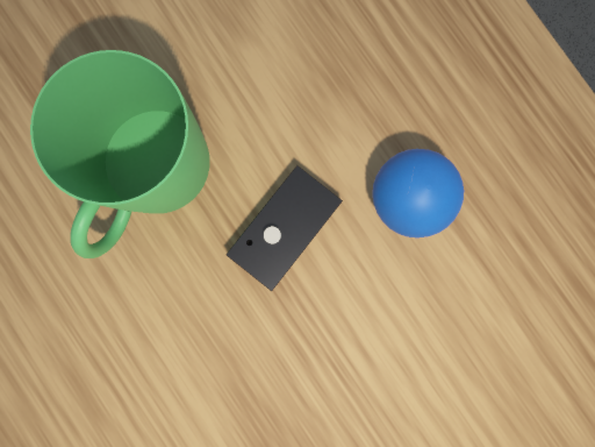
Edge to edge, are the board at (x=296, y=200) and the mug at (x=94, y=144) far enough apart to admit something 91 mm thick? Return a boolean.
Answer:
false
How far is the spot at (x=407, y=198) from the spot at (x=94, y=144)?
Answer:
234 mm
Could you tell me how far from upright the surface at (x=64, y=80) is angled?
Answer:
1 deg
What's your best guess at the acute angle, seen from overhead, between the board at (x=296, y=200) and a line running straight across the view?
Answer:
52 deg
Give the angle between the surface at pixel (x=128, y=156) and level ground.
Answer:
0 deg
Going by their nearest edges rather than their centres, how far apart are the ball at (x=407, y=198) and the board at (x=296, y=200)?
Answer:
23 mm
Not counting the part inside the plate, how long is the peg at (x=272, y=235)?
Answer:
7 mm
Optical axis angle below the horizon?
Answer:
86 deg
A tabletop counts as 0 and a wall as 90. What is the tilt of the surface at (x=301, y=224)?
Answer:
0 deg
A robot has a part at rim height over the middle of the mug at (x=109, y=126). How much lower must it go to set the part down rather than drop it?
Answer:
103 mm
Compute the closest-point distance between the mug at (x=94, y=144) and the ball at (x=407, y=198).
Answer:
125 mm
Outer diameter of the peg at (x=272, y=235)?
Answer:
13 mm
